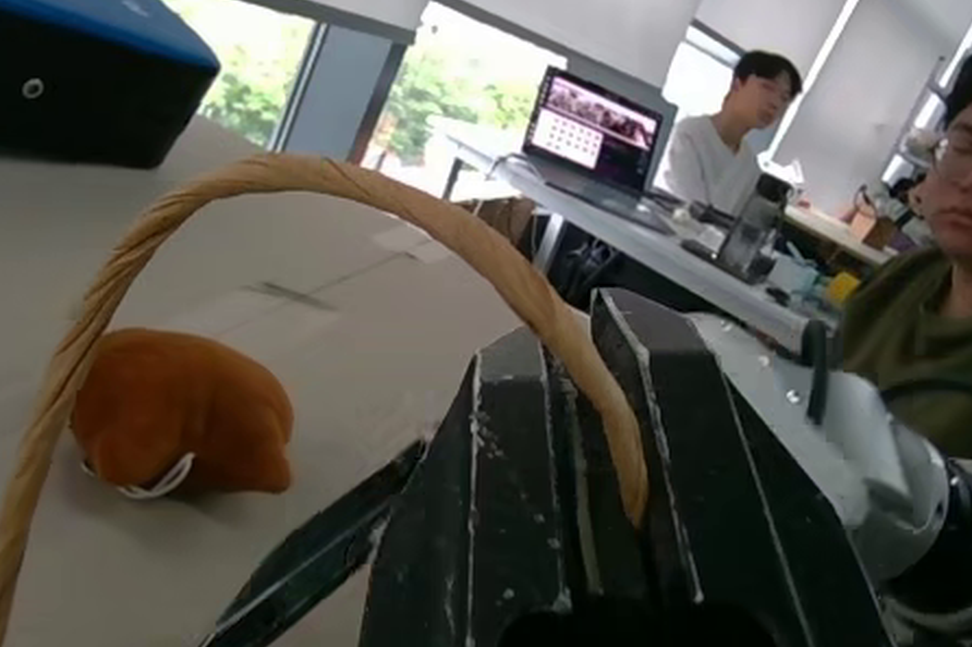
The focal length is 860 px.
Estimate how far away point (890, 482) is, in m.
0.268
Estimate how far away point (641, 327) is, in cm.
8.2
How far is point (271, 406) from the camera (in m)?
0.349
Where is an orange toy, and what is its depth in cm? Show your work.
Pixel: (177, 410)
Edges: (181, 334), (181, 486)
Size in pixels = 486 - 334 = 152 px
Actual size: about 6.0 cm
Depth = focal length * actual size / size in pixels = 860 * 6.0 / 152 = 33.9 cm
